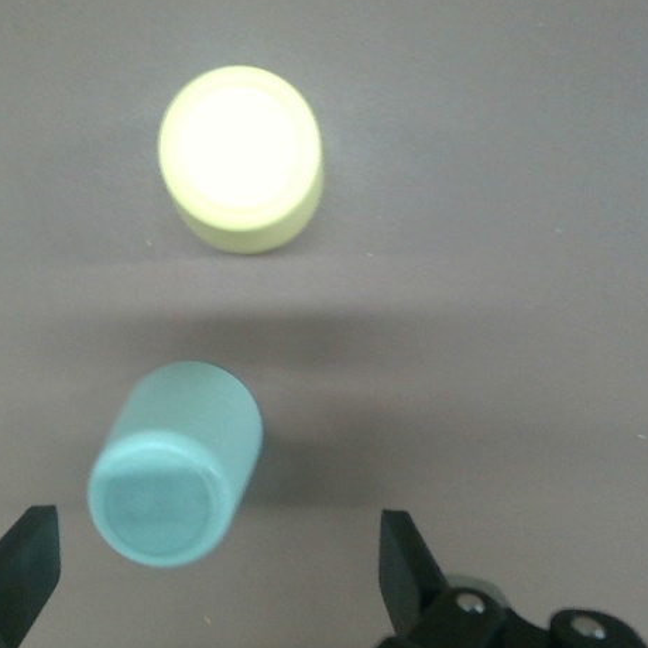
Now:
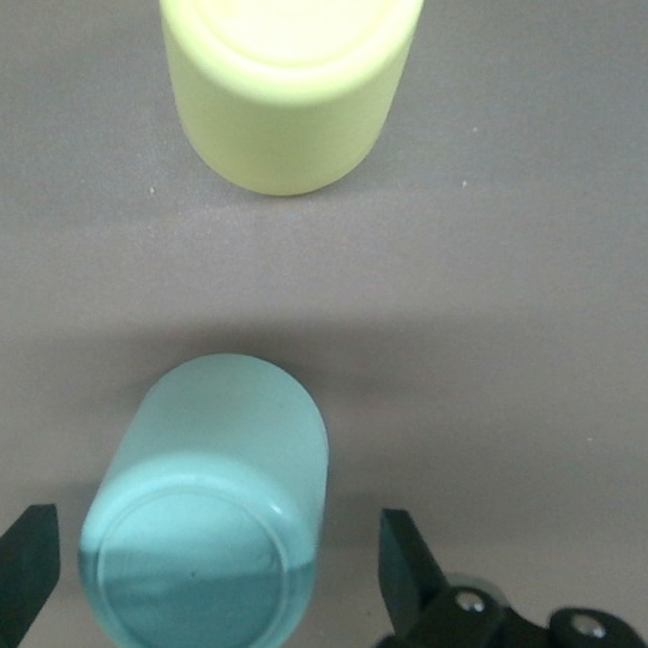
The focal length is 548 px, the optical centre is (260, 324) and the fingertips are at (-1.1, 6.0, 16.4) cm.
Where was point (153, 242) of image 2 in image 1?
[147, 279]
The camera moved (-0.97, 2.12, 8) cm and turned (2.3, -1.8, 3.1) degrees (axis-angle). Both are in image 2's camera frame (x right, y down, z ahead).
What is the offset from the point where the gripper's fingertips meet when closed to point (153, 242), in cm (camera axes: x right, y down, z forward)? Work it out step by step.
In image 1: (147, 279)
Lens distortion: small
With the camera's turn undone = (147, 279) rotated by (-2.3, 1.8, -3.1) degrees = (163, 307)
Disparity in y = 307 - 242 = 65 px
Pixels from centre = 307 - 324 = -17 px
Depth = (focal length · move down - pixels from centre · move ahead) / disparity = (548 · 2.12 - (-17) · 8) / 65 = (1161.76 - (-136)) / 65 = 1297.76 / 65 = 20.0 cm
Right of the camera = (x - centre x) · depth / focal length = (153 - 260) · 20.0 / 548 = -3.9 cm
Down from the camera = (y - centre y) · depth / focal length = (242 - 324) · 20.0 / 548 = -3.0 cm
Offset = (right, down, depth) - fingertips = (-3.9, -3.0, 20.0) - (-1.1, 6.0, 16.4) = (-2.8, -9.0, 3.6) cm
Between the fingers? no
